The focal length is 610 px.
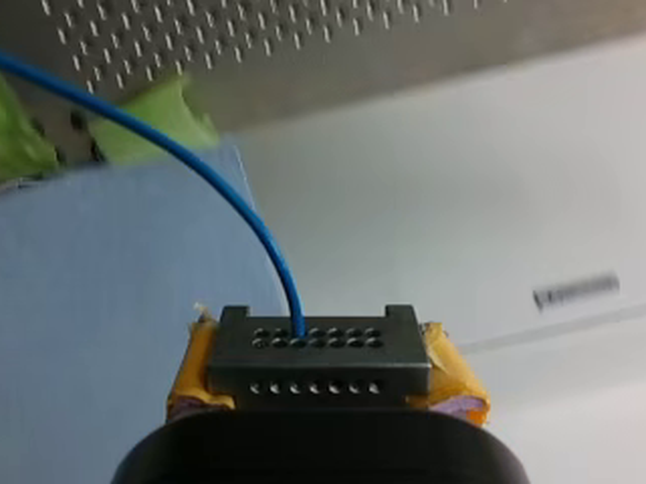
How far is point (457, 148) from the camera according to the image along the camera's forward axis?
812mm

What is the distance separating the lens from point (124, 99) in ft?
1.37

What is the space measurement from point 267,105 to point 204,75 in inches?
2.08

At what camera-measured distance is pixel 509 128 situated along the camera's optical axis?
0.80 m

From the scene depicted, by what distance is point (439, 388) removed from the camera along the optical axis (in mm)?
113

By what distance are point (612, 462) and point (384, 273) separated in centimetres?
48.9

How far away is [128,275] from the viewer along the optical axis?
1.780ft

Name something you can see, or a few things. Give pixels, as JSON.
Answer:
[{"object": "blue cable", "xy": [180, 152]}]

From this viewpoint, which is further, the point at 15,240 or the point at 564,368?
the point at 564,368

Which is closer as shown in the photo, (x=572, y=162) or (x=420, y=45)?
(x=420, y=45)

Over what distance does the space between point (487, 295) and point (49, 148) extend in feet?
2.04

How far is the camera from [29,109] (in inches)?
16.09

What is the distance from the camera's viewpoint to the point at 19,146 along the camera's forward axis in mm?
433

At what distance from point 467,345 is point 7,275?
0.58m

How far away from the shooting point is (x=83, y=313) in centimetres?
54.7

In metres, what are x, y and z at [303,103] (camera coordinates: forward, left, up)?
(0.453, 0.014, 0.102)

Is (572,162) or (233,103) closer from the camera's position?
(233,103)

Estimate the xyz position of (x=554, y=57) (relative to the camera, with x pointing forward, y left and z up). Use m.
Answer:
(0.464, -0.172, 0.138)
